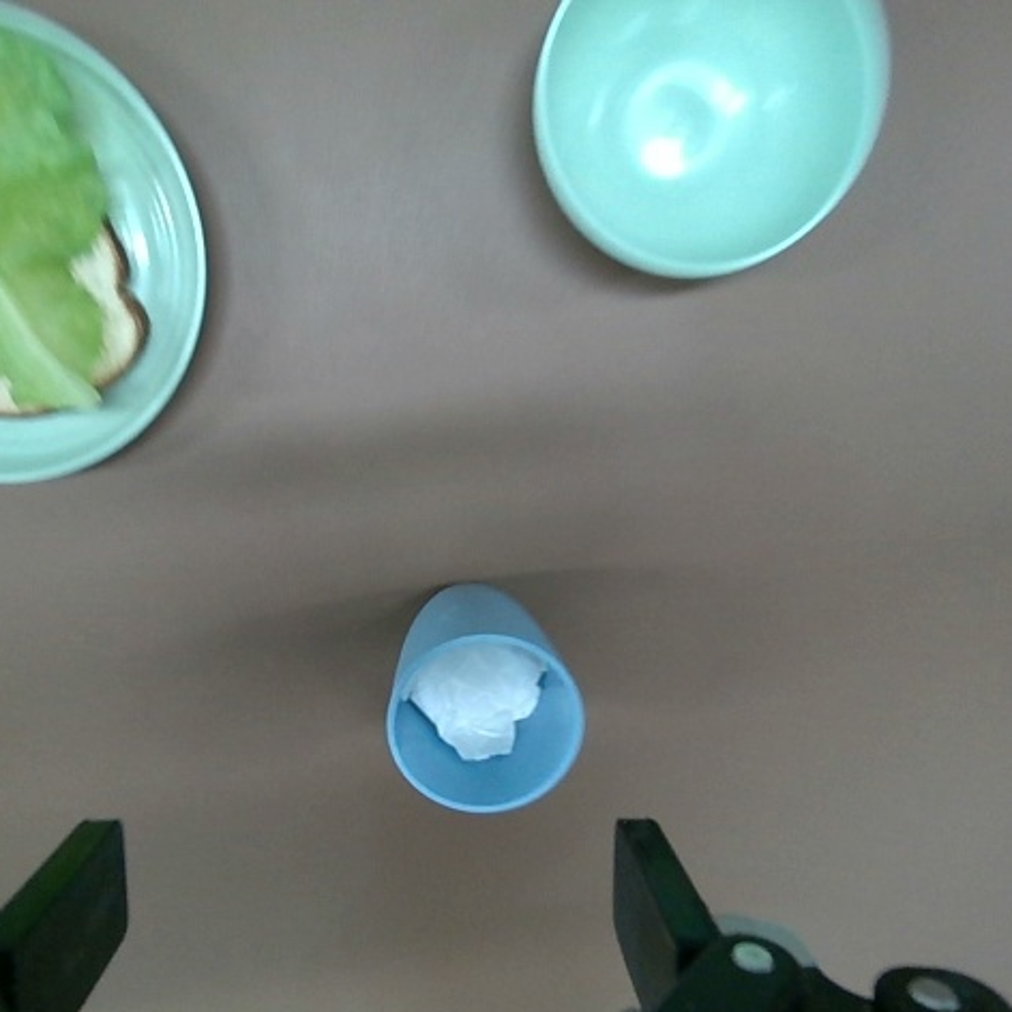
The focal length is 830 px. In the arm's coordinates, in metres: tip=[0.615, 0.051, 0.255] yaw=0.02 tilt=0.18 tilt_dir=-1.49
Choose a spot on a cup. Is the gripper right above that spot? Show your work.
Cup: pixel (472, 612)
Going straight down, the gripper lands at: (396, 510)
Error right in the picture ≈ 0.033 m
Error up in the picture ≈ -0.031 m
Picture right, in the arm's axes = (cos(yaw), sin(yaw)) = (cos(0.02), sin(0.02)) = (1.000, 0.020)
Picture up, in the arm's axes = (-sin(yaw), cos(yaw)) = (-0.020, 1.000)
Move = error right × picture right + error up × picture up = 0.033 × (1.000, 0.020) + (-0.031) × (-0.020, 1.000) = (0.034, -0.030) m
Target = tip + move = (0.615, 0.051) + (0.034, -0.030) = (0.649, 0.021) m
Distance to move = √(0.034² + (-0.030)²) = 0.045 m
Lined up (within 0.02 m)? 0.045 ≥ 0.02, so no
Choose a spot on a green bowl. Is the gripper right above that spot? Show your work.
Green bowl: pixel (702, 127)
Going straight down, the gripper lands at: (396, 510)
Error right in the picture ≈ 0.140 m
Error up in the picture ≈ 0.173 m
Picture right, in the arm's axes = (cos(yaw), sin(yaw)) = (cos(0.02), sin(0.02)) = (1.000, 0.020)
Picture up, in the arm's axes = (-sin(yaw), cos(yaw)) = (-0.020, 1.000)
Move = error right × picture right + error up × picture up = 0.140 × (1.000, 0.020) + 0.173 × (-0.020, 1.000) = (0.137, 0.176) m
Target = tip + move = (0.615, 0.051) + (0.137, 0.176) = (0.752, 0.227) m
Distance to move = √(0.137² + 0.176²) = 0.223 m
Lined up (within 0.02 m)? 0.223 ≥ 0.02, so no
